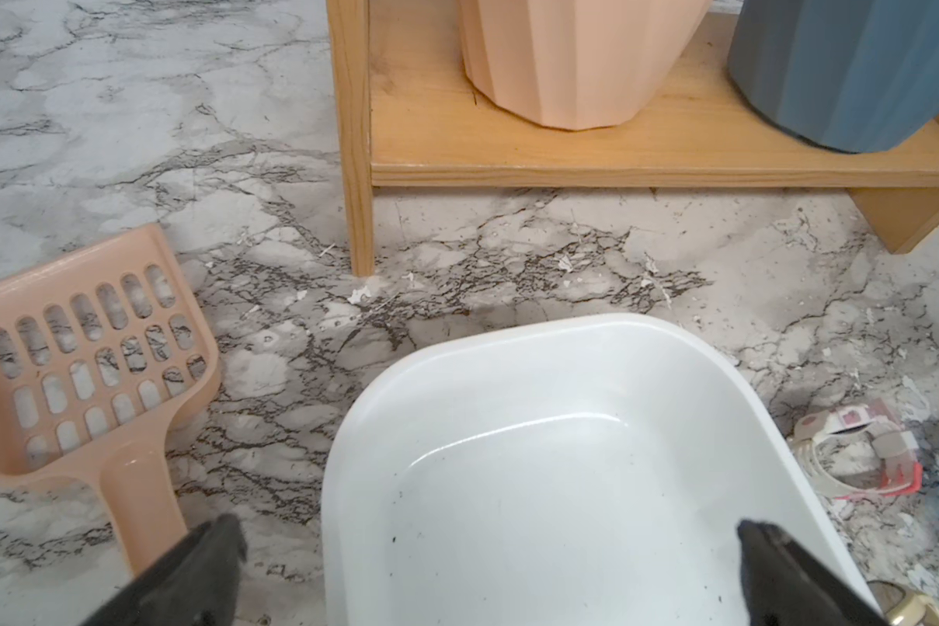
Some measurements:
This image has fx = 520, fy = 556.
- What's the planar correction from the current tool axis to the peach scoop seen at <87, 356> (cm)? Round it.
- 18 cm left; 6 cm down.
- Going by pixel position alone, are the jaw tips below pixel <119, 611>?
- No.
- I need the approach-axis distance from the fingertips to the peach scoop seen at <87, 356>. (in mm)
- 132 mm.
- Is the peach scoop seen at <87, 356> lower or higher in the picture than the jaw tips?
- Higher.
